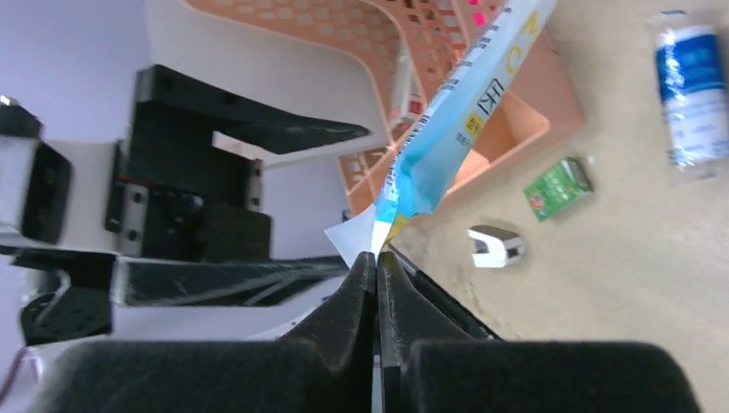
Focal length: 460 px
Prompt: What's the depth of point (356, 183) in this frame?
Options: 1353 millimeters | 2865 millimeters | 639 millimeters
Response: 639 millimeters

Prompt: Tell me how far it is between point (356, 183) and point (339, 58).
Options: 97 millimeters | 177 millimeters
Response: 177 millimeters

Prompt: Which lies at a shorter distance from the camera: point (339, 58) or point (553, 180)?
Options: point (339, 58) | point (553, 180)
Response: point (553, 180)

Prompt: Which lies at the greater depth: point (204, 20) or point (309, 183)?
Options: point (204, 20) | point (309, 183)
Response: point (309, 183)

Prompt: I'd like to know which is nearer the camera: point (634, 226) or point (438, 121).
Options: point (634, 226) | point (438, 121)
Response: point (438, 121)

